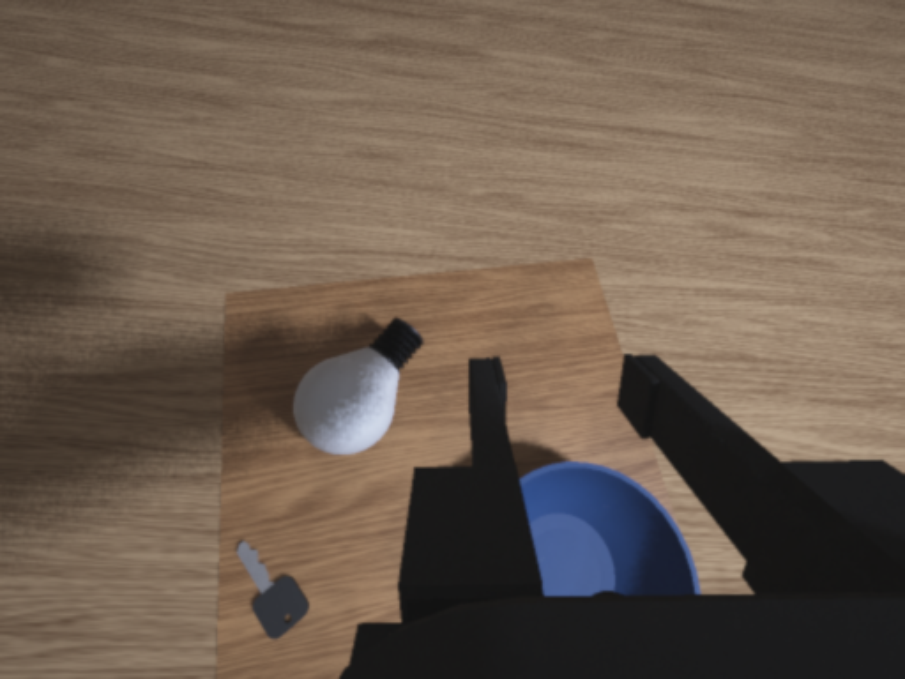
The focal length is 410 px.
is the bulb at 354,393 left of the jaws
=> Yep.
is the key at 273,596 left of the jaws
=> Yep.
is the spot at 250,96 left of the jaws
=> Yep.
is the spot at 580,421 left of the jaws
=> Nope.
